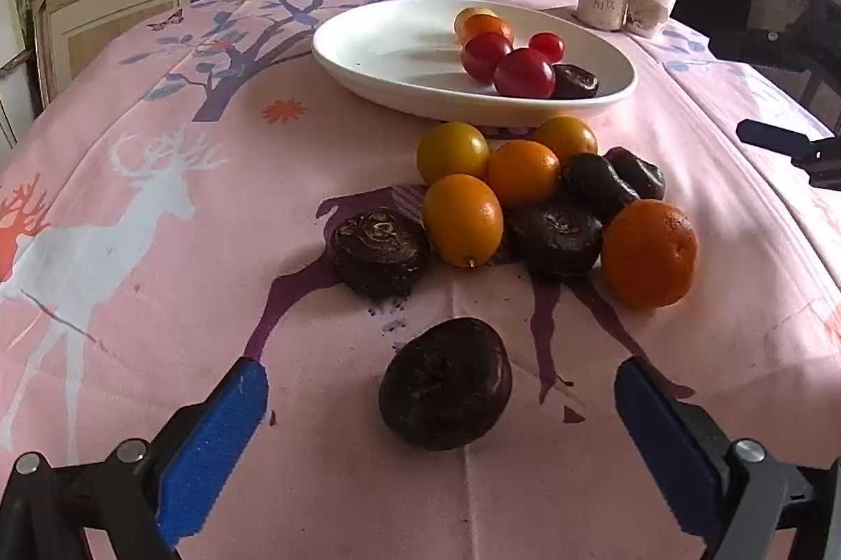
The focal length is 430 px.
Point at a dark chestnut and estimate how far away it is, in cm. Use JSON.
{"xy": [444, 384], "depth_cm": 12.1}
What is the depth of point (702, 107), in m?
0.336
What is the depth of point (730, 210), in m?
0.231
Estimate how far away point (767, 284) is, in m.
0.186
